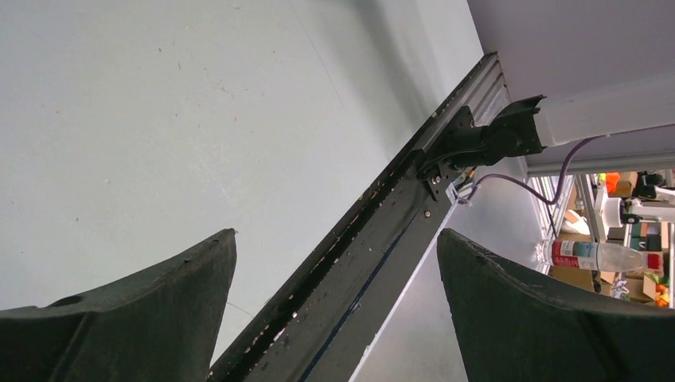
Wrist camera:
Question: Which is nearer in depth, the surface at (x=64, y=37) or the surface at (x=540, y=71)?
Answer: In the depth comparison of the surface at (x=64, y=37) and the surface at (x=540, y=71), the closer one is the surface at (x=64, y=37).

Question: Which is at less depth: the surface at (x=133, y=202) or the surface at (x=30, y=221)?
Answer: From the camera's viewpoint, the closer of the surface at (x=133, y=202) and the surface at (x=30, y=221) is the surface at (x=30, y=221).

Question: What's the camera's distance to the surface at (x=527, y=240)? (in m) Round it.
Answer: Measured from the camera, the surface at (x=527, y=240) is 0.82 m away.

